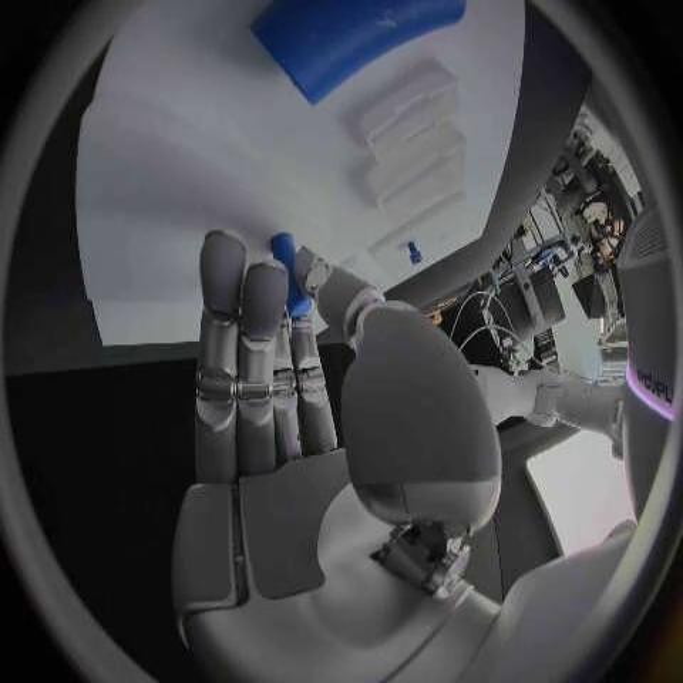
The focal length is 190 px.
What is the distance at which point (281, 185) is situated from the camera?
0.311 ft

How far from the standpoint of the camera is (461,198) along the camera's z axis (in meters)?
0.149

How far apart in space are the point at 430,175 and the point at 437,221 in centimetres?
7.1

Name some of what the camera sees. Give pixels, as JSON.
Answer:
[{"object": "small blue peg", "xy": [290, 273]}, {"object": "blue cylinder", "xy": [356, 36]}]

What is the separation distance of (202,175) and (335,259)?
0.142 metres

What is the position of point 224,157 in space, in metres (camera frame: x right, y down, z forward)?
(-0.053, -0.069, 0.065)

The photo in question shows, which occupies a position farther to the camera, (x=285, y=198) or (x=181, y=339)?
(x=181, y=339)

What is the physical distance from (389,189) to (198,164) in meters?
0.124

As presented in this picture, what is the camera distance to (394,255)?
0.222m

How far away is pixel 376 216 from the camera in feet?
0.500

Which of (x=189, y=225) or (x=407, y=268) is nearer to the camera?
(x=189, y=225)

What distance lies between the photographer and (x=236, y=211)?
0.310 feet

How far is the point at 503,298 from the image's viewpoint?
100.8 cm

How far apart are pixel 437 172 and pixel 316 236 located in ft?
0.354

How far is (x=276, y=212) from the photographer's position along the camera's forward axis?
111mm

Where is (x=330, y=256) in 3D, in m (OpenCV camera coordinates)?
(-0.005, -0.067, 0.184)

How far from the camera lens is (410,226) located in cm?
17.3

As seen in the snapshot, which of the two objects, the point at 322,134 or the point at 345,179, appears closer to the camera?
the point at 322,134
